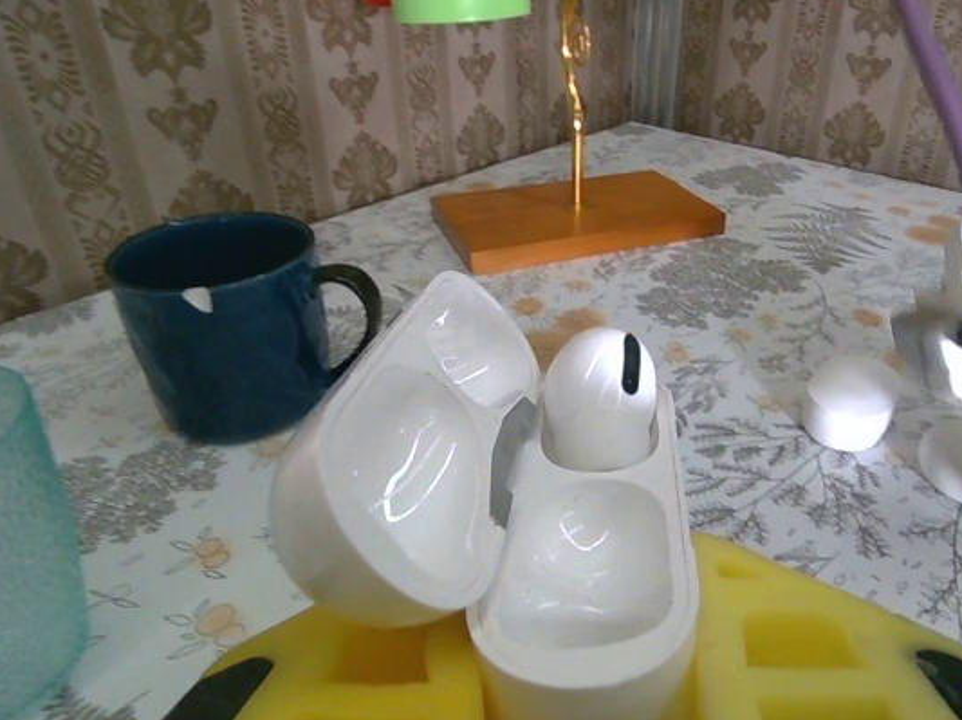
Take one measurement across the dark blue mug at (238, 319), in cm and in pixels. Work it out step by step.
Physical size: about 10.3 cm
Edges: (139, 362), (357, 269)
Size in pixels = sqrt((357 - 139)^2 + (362 - 269)^2) = 237 px
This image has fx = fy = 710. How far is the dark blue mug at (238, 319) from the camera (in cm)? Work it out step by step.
Depth = focal length * physical size / size in pixels = 710 * 10.3 / 237 = 30.9 cm
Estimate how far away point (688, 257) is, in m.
0.533
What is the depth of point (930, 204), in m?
0.646
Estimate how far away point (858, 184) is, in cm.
68.9
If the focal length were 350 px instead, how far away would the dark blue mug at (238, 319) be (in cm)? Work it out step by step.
Depth = focal length * physical size / size in pixels = 350 * 10.3 / 237 = 15.2 cm
